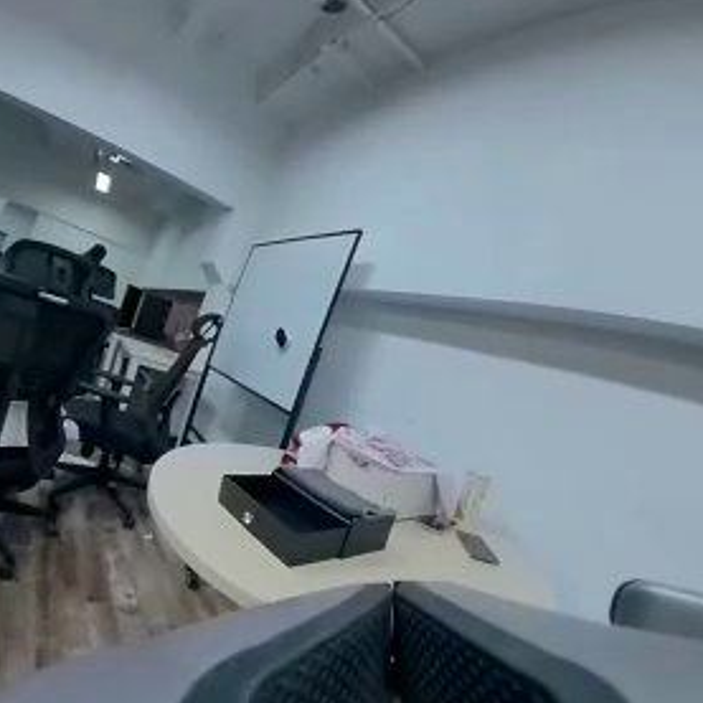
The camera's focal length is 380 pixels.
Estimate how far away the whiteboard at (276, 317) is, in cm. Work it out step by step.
True size: about 87.1 cm
Edges: (249, 389), (307, 237)
Size in pixels = sqrt((307 - 249)^2 + (389 - 237)^2) = 163 px
Distance = focal length * true size / size in pixels = 380 * 87.1 / 163 = 203.1 cm
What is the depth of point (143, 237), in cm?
424.8
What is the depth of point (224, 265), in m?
3.02
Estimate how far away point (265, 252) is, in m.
2.30
